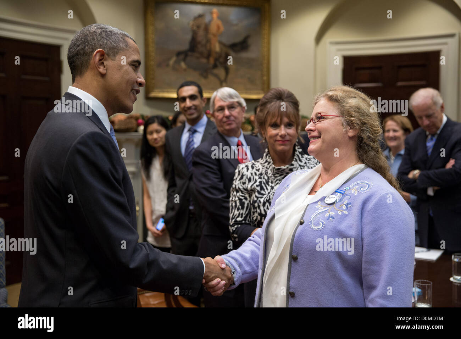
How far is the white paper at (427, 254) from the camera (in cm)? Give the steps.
Endpoints: (414, 249), (443, 253)
Physical size: about 19.9 cm
Size in pixels = sqrt((443 - 414)^2 + (253 - 249)^2) = 29 px
Focal length: about 430 px
Distance = focal length * physical size / size in pixels = 430 * 19.9 / 29 = 295.1 cm
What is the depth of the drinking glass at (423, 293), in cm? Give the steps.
Endpoints: (422, 279), (422, 307)
Physical size: about 13.5 cm
Size in pixels = 307 - 279 = 28 px
Distance = focal length * physical size / size in pixels = 430 * 13.5 / 28 = 207.3 cm
